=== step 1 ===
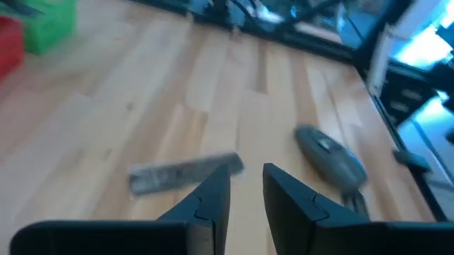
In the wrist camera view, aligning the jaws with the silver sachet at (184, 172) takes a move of 59 millimeters left and 76 millimeters down.
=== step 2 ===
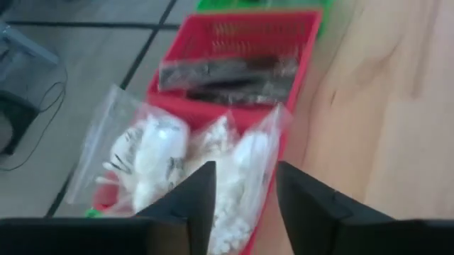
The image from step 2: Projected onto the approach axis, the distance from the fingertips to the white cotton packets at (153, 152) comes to 55 millimeters.
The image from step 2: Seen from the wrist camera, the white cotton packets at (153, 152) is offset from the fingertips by 65 millimeters left.
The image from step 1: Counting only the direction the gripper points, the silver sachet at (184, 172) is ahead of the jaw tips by 127 millimeters.
